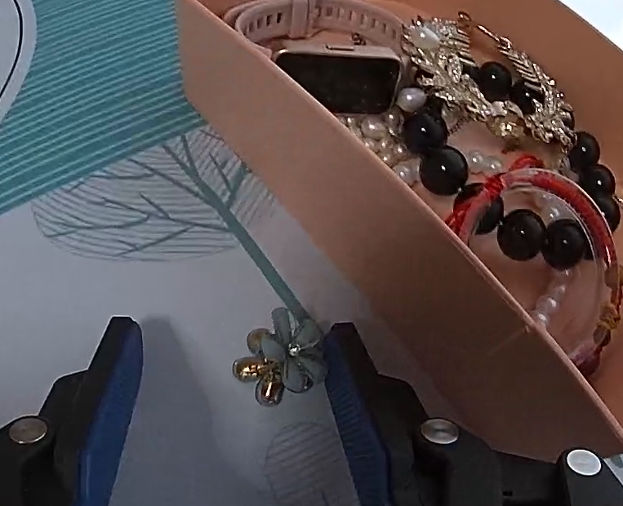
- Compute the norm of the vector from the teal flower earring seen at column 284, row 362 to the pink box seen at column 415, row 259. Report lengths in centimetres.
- 4.3 cm
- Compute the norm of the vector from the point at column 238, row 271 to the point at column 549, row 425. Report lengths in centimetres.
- 8.9 cm
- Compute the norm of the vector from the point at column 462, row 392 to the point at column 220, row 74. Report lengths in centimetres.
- 10.7 cm
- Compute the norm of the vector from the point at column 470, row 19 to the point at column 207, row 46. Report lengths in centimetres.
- 12.6 cm
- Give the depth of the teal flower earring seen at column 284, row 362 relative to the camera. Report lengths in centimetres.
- 12.5 cm
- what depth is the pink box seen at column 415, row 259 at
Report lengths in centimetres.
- 10.8 cm
